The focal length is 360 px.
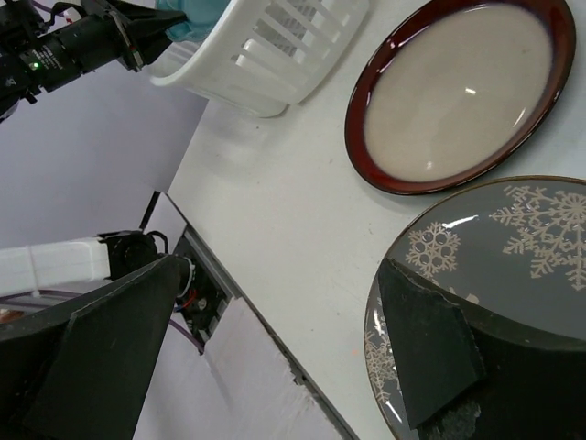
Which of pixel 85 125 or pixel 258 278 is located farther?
pixel 85 125

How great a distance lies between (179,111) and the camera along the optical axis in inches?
30.82

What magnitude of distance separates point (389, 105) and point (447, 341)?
339 mm

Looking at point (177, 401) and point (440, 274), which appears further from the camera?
point (177, 401)

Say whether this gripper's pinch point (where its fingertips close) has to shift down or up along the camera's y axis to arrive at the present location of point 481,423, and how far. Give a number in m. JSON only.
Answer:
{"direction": "down", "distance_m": 0.024}

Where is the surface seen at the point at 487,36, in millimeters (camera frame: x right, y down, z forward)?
(173, -168, 315)

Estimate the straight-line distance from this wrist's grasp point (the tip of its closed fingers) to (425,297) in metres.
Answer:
0.066

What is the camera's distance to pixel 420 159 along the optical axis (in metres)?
0.333

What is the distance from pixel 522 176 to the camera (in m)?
0.240

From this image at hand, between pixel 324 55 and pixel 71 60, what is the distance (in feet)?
1.040

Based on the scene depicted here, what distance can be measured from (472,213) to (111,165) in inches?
28.54

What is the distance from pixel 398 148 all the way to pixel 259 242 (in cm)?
22.4

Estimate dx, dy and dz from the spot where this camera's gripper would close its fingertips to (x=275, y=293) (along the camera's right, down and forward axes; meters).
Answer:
(-0.016, 0.066, 0.286)

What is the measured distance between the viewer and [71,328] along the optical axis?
0.078 meters

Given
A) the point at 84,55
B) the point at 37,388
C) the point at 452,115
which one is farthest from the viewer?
the point at 84,55

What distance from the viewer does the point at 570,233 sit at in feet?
0.723

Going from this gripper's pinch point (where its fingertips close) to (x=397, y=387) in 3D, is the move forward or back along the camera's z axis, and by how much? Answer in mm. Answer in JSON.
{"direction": "forward", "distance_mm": 124}

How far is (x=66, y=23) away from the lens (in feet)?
1.671

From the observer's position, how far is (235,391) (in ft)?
1.439

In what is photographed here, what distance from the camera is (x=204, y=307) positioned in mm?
535

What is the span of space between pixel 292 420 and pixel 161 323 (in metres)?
0.281

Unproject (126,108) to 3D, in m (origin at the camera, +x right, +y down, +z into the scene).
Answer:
(-0.341, -0.239, 0.728)

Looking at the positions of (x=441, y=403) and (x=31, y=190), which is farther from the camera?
(x=31, y=190)

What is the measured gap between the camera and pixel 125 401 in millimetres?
104

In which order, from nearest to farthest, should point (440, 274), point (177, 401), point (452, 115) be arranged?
1. point (440, 274)
2. point (452, 115)
3. point (177, 401)

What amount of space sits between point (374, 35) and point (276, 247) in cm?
28.4

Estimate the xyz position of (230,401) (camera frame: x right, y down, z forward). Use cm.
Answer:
(-7.8, 21.8, 44.1)
